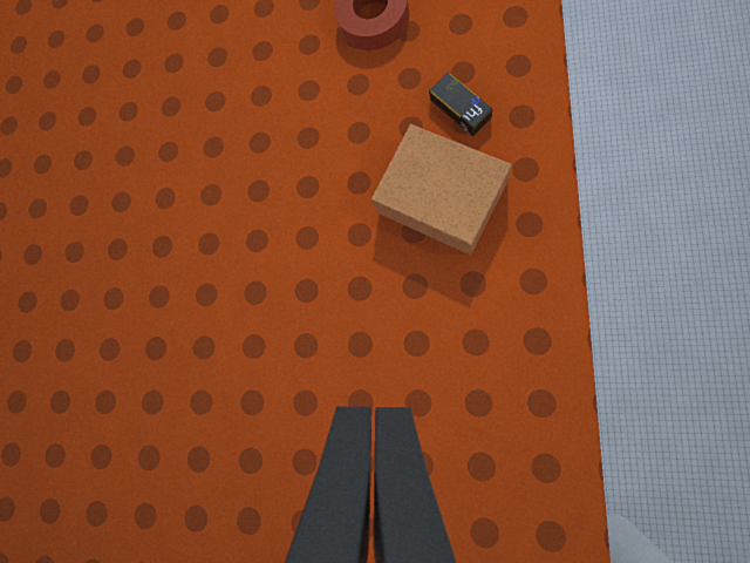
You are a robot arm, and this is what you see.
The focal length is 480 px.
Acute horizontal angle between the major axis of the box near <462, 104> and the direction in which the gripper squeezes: 45 degrees
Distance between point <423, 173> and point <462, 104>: 0.07 m
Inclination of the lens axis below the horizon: 76 degrees
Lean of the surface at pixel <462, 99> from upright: 90 degrees
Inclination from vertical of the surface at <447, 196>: 90 degrees
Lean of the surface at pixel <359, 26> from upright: 90 degrees
